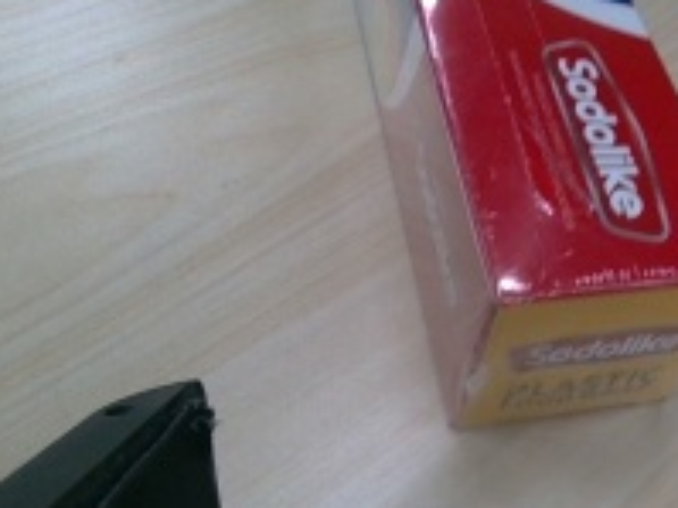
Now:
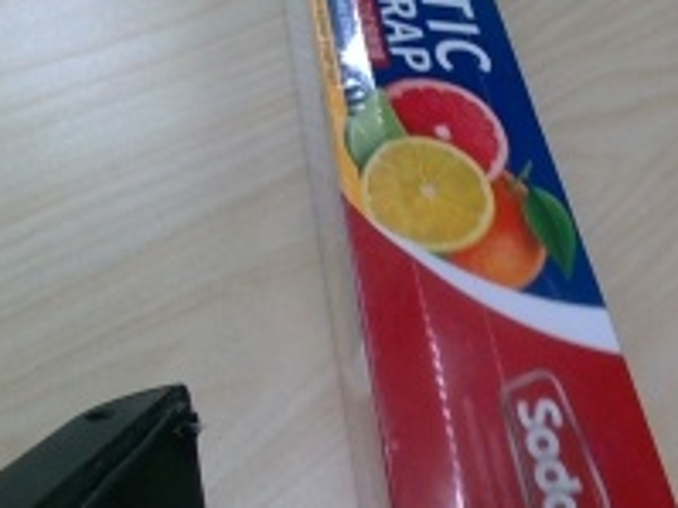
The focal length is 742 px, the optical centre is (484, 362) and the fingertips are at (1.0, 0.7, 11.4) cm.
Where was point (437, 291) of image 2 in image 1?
out of view
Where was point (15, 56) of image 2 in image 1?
out of view
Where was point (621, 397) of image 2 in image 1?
[650, 66]
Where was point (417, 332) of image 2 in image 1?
[465, 1]
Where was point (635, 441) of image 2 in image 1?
[664, 96]
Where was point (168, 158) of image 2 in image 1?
out of view
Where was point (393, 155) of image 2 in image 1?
out of view
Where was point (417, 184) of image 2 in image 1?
out of view
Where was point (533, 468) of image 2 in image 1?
[573, 105]
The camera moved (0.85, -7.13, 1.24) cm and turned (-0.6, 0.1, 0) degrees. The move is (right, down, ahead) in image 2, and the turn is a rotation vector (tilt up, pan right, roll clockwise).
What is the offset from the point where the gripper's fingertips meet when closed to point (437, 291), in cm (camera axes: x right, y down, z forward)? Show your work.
Same point in image 1: out of view, so can't triangulate
Estimated depth ≈ 14.6 cm
Right of the camera = (x − centre x) × depth ÷ focal length = (437 − 484) × 14.6 ÷ 742 = -0.9 cm
Down from the camera = (y − centre y) × depth ÷ focal length = (291 − 362) × 14.6 ÷ 742 = -1.4 cm
Offset = (right, down, depth) − fingertips = (-0.9, -1.4, 14.6) − (1.0, 0.7, 11.4) = (-1.9, -2.1, 3.2) cm
Would the fingertips close on that exact spot? no
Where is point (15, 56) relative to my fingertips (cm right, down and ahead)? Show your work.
Same point in image 1: out of view, so can't triangulate
Estimated depth ≈ 22.7 cm
Right of the camera ≈ -14.5 cm
Down from the camera ≈ -9.5 cm
Offset = (right, down, depth) − fingertips = (-14.5, -9.5, 22.7) − (1.0, 0.7, 11.4) = (-15.5, -10.2, 11.3) cm
Would the fingertips close on that exact spot? no
